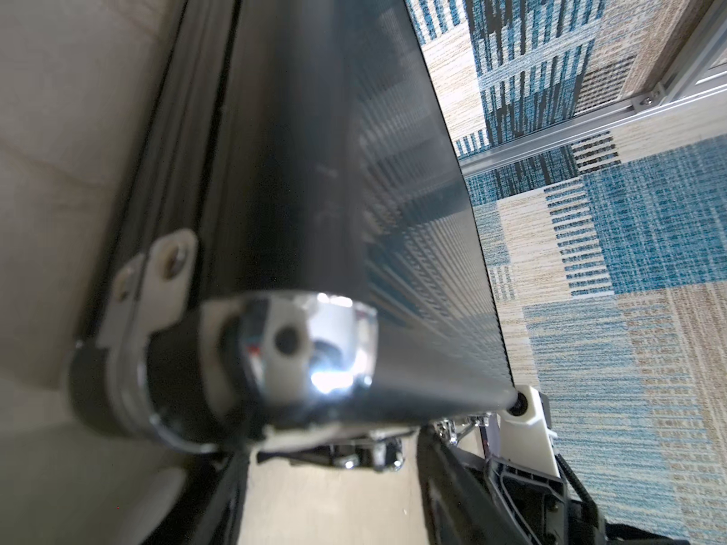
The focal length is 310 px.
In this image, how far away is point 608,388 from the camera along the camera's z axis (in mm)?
584

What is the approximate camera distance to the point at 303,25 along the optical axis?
8.1cm

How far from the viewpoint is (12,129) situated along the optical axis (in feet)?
0.19

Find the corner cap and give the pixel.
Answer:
(313,339)

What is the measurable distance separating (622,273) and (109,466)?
73.3 centimetres

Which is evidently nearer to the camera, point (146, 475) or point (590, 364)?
point (146, 475)

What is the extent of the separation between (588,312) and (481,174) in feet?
1.07

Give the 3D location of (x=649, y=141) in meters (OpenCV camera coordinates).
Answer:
(0.500, -0.217, 0.586)

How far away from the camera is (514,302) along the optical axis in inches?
25.86

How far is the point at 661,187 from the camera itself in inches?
22.59

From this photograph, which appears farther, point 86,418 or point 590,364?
point 590,364

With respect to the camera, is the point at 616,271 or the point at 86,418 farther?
the point at 616,271

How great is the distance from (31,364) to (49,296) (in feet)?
0.04

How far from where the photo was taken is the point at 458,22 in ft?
1.17

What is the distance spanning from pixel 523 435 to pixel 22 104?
1.243 ft

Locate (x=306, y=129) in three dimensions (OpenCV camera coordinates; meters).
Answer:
(-0.013, -0.030, 0.066)

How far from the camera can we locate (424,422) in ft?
0.30

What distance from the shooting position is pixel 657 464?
21.66 inches
